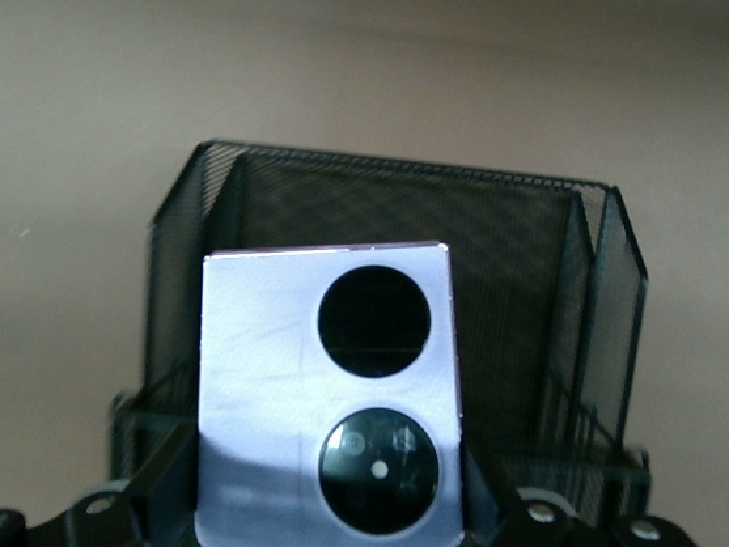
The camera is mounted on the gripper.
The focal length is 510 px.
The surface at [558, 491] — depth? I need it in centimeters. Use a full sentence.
The surface at [558, 491] sits 25 centimetres from the camera.
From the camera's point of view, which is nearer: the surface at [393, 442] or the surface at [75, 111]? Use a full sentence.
Between the surface at [393, 442] and the surface at [75, 111], the one closer to the camera is the surface at [393, 442].
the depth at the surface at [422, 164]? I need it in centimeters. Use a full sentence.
The z-distance from the camera to the surface at [422, 164] is 33 centimetres.
